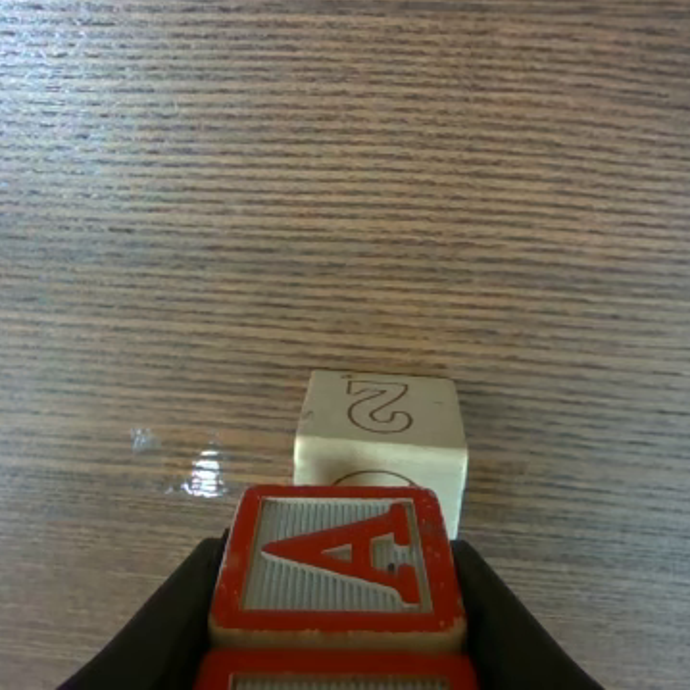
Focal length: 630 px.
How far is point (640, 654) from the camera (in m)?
0.159
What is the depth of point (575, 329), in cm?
12.8
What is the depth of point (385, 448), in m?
0.108
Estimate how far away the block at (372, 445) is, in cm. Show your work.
Real size ≈ 3.0 cm
Opposite edges: (296, 432), (465, 461)
Size in the image = √((465 - 296)² + (461 - 432)²) = 171 px
Distance = focal length · real size / size in the image = 630 · 3.0 / 171 = 11.1 cm
